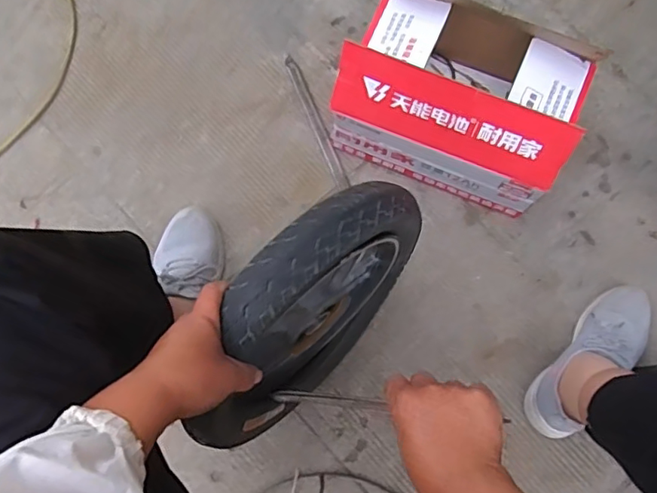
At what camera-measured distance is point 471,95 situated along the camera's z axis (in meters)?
0.681

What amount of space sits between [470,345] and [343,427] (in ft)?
0.718

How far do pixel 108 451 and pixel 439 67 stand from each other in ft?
2.459

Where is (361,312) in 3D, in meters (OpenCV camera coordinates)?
(0.046, 0.091, 0.764)

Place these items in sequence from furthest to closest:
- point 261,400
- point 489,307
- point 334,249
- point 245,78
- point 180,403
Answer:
point 245,78 > point 489,307 > point 261,400 > point 334,249 > point 180,403

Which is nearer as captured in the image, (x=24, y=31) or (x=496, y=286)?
(x=496, y=286)

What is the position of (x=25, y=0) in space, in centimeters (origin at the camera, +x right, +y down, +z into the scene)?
(-50.4, -41.0, 96.8)

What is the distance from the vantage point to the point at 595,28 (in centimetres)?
92.1

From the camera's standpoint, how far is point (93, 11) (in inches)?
37.72

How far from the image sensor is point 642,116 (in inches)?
34.67

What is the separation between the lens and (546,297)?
2.710 feet

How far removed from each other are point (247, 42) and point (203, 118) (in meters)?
0.152

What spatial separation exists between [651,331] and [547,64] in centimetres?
41.9

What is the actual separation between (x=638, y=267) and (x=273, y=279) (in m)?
0.628

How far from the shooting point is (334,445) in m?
0.783

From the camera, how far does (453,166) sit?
0.785 metres

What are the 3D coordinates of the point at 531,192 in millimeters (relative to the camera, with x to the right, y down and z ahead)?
(277, -73, 747)

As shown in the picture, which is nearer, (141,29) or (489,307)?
(489,307)

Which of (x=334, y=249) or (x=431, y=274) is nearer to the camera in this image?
(x=334, y=249)

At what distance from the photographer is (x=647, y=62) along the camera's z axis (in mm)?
910

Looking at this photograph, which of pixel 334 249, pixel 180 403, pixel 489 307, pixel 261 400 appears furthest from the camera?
pixel 489 307

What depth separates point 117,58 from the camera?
3.060ft

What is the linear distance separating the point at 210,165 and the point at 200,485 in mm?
470
